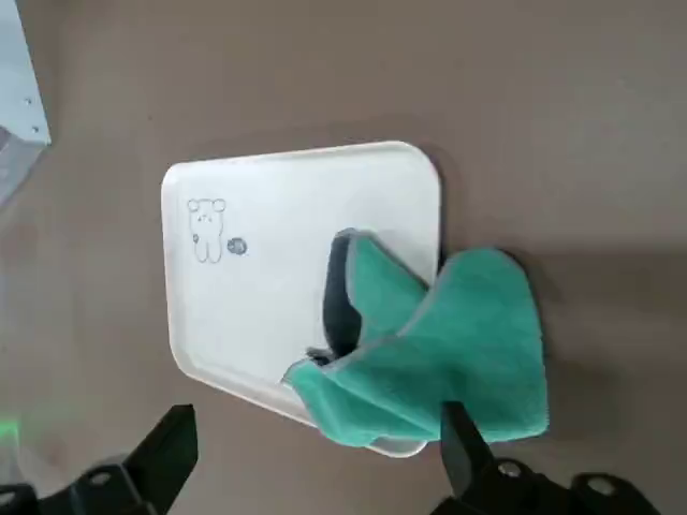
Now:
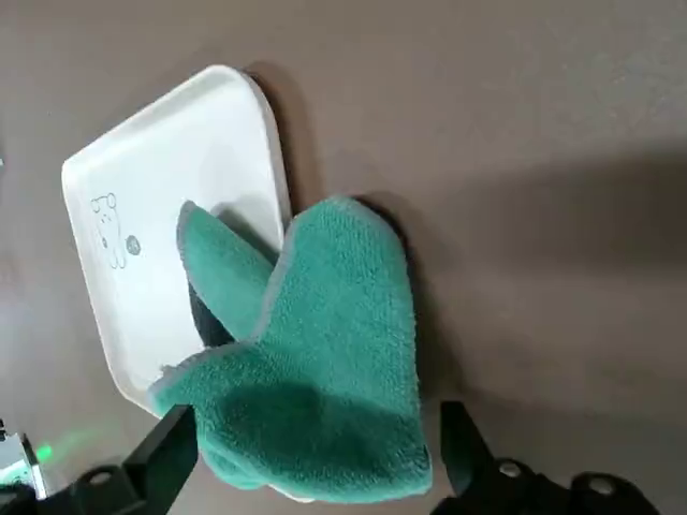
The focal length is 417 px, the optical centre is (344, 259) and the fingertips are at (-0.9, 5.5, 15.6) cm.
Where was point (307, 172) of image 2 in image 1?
[457, 224]
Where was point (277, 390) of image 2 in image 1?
[429, 367]
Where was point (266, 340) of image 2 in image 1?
[418, 335]
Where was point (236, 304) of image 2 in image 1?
[390, 308]
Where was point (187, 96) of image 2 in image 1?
[352, 151]
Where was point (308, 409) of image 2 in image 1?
[455, 381]
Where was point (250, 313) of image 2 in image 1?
[401, 316]
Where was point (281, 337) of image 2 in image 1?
[430, 334]
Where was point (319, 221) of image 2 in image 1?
[480, 262]
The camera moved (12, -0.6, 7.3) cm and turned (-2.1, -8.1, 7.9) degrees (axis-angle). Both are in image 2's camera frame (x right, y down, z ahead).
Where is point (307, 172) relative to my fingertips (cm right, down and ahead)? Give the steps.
Match in image 1: (457, 224)
Lens distortion: small
Without the rotation = (457, 224) rotated by (2.1, 8.1, -7.9) degrees = (516, 186)
Parallax in x = 516 - 307 = 209 px
Pixels from centre = 516 - 344 = 172 px
Depth = (focal length * move right - pixels from centre * move ahead) / parallax = (417 * 12 - 172 * 7.3) / 209 = (5004 - 1255.6) / 209 = 3748.4 / 209 = 17.9 cm
Right of the camera = (x - centre x) * depth / focal length = (307 - 344) * 17.9 / 417 = -1.6 cm
Down from the camera = (y - centre y) * depth / focal length = (172 - 259) * 17.9 / 417 = -3.7 cm
Offset = (right, down, depth) - fingertips = (-1.6, -3.7, 17.9) - (-0.9, 5.5, 15.6) = (-0.7, -9.2, 2.3) cm
Between the fingers? no
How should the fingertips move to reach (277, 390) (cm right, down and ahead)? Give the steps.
Match in image 1: (429, 367)
Lens distortion: small
Without the rotation = (429, 367) rotated by (2.1, 8.1, -7.9) degrees = (505, 338)
Parallax in x = 505 - 277 = 228 px
Pixels from centre = 505 - 344 = 161 px
Depth = (focal length * move right - pixels from centre * move ahead) / parallax = (417 * 12 - 161 * 7.3) / 228 = (5004 - 1175.3) / 228 = 3828.7 / 228 = 16.8 cm
Right of the camera = (x - centre x) * depth / focal length = (277 - 344) * 16.8 / 417 = -2.7 cm
Down from the camera = (y - centre y) * depth / focal length = (390 - 259) * 16.8 / 417 = 5.3 cm
Offset = (right, down, depth) - fingertips = (-2.7, 5.3, 16.8) - (-0.9, 5.5, 15.6) = (-1.8, -0.2, 1.2) cm
Between the fingers? maybe
